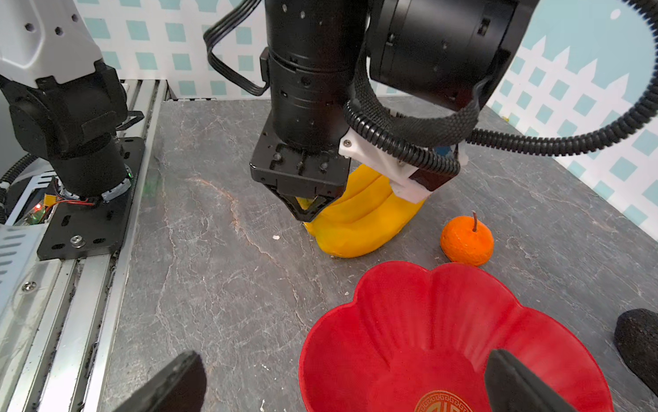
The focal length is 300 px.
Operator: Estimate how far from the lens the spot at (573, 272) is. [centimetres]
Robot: The distance from the camera to the spot at (573, 272) is 37.5 centimetres.
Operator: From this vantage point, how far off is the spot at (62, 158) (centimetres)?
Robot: Along the camera's viewing axis, the spot at (62, 158) is 30.8 centimetres out.
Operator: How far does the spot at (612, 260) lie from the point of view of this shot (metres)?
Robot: The spot at (612, 260) lies at roughly 0.395 metres from the camera.
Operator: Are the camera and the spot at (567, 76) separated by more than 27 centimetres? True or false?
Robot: true
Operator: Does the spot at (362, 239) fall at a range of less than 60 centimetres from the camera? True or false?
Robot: true
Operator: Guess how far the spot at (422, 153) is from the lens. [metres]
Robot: Relative to the camera, the spot at (422, 153) sits at a depth of 0.163 metres.
